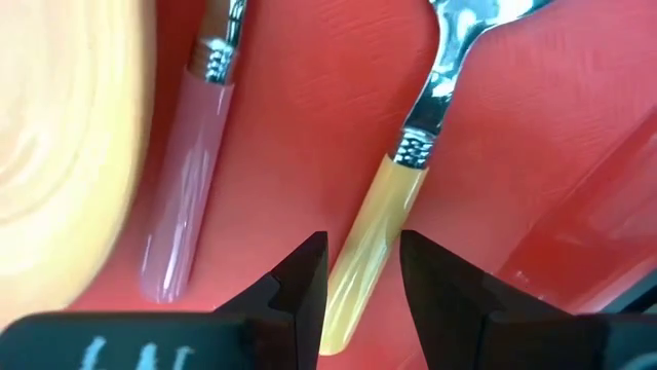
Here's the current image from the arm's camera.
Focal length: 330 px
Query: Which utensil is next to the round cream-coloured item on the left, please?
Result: The pink-handled one
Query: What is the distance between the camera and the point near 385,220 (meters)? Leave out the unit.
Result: 0.102
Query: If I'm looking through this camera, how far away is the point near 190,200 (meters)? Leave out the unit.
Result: 0.104
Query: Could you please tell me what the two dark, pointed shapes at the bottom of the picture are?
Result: Gripper fingers
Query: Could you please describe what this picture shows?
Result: A black gripper is positioned over a red surface with a pale yellow-handled metal utensil, a pink-handled utensil and a round cream-coloured item on it.
